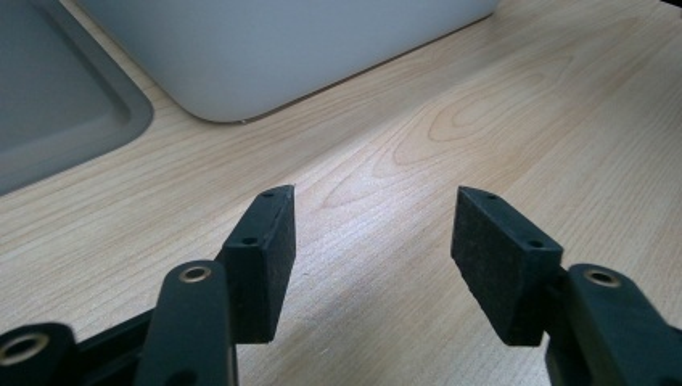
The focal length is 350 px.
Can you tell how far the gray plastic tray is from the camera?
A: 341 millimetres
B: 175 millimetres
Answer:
B
